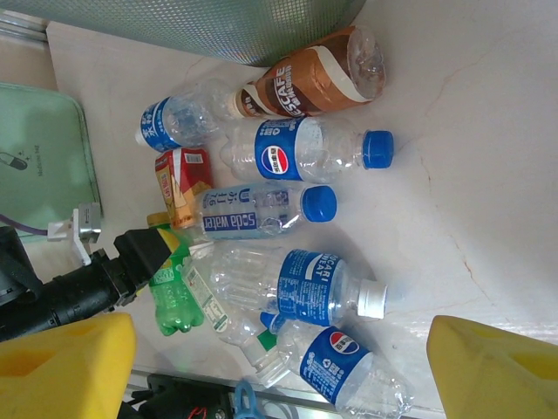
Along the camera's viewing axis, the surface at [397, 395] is 28.2 cm out.
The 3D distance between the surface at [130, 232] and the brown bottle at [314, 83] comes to 25.1 cm.
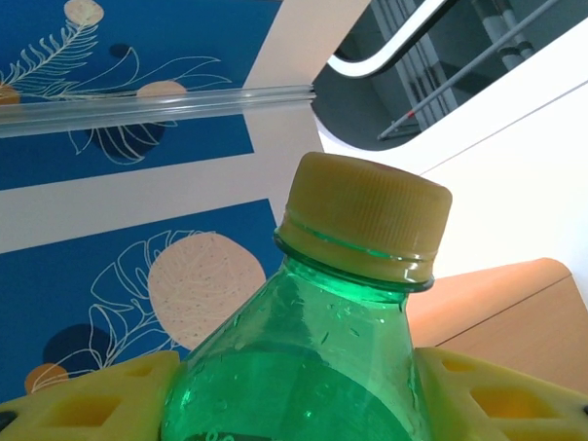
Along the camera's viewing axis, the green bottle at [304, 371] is 6.7 cm out.
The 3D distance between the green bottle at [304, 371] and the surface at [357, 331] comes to 1.4 cm.
